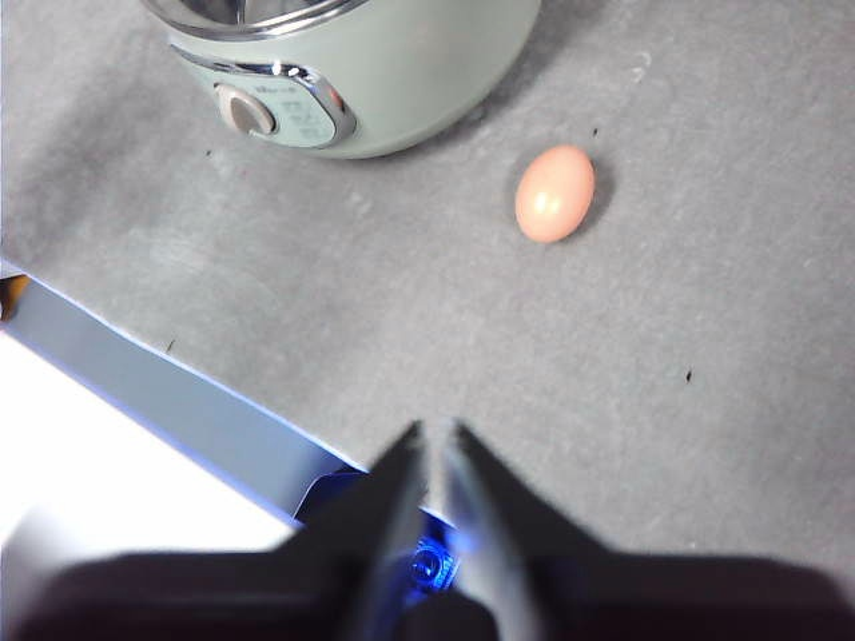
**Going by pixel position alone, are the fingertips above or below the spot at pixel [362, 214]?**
below

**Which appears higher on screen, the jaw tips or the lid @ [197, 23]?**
the lid @ [197, 23]

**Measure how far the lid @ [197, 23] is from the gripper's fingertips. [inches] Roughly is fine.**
12 in

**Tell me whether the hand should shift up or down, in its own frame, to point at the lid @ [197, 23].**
up

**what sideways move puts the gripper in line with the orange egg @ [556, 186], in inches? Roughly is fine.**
right: 3 in

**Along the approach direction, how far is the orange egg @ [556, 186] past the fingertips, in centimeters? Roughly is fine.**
23 cm

